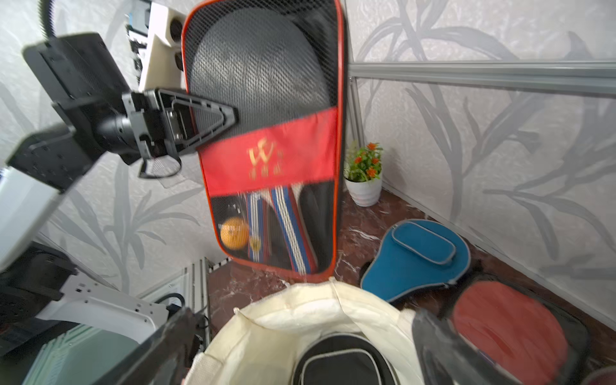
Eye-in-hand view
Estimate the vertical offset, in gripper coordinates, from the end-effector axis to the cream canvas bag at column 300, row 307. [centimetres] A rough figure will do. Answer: Down 18 cm.
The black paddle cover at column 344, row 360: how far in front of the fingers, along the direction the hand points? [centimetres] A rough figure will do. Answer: Approx. 18 cm.
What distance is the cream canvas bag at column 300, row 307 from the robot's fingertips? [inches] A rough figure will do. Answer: Approx. 9 in.
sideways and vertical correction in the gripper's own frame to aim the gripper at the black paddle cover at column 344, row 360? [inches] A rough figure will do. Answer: Right 3 in, down 15 in.
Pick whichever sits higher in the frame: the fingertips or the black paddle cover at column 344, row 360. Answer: The fingertips.
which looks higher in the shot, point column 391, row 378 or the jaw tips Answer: The jaw tips.
